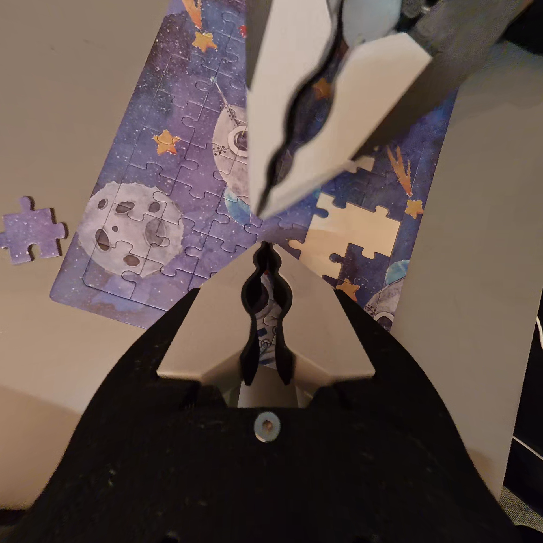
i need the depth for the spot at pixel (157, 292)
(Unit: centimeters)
The camera is 14.5 centimeters from the spot at pixel (157, 292).
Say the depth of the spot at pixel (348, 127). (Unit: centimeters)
About 10.0 centimeters.
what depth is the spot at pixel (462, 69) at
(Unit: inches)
The spot at pixel (462, 69) sits about 3.1 inches away.
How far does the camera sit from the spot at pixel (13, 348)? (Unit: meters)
0.135 meters from the camera.
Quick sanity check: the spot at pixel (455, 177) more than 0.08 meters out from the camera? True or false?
true
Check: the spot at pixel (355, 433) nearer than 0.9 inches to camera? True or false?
false
